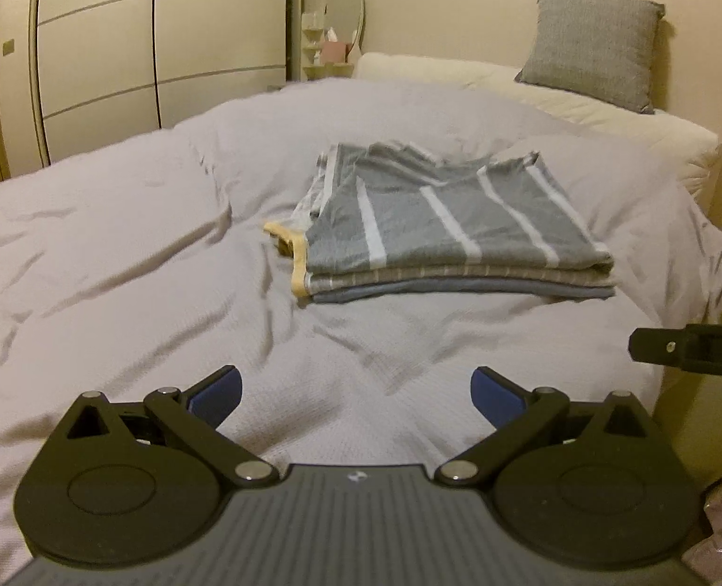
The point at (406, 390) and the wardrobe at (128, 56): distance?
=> 85.6 inches
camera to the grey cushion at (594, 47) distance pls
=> 23.0 inches
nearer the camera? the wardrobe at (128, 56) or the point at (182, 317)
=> The point at (182, 317)
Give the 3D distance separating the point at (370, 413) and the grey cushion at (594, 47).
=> 39.8 inches
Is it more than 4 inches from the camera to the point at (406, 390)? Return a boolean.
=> True
